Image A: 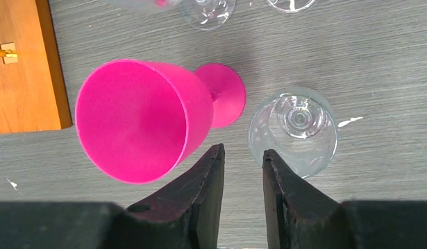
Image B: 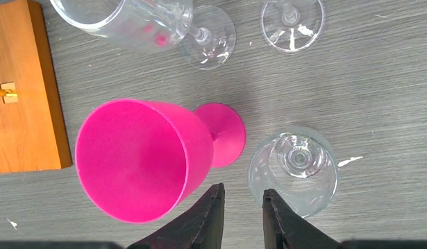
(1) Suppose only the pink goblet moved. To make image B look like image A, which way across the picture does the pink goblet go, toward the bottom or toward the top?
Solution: Toward the top
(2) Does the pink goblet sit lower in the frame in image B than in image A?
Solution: Yes
